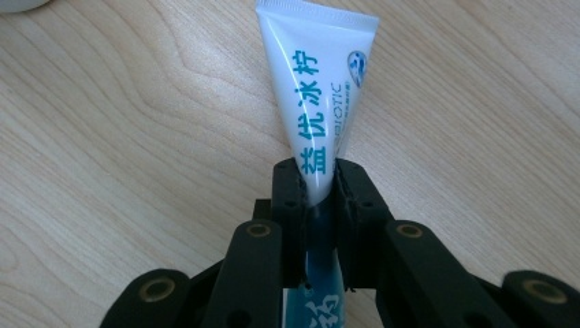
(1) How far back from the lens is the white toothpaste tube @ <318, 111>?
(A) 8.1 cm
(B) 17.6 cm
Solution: (A)
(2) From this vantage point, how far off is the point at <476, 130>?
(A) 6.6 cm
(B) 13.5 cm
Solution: (B)
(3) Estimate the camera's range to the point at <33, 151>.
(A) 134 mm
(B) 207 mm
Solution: (A)
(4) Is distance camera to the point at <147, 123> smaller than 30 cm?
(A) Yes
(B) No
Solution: (A)
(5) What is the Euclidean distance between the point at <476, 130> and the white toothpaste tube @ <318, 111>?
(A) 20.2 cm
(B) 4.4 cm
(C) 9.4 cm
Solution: (C)
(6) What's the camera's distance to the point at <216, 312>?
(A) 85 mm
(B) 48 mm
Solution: (B)
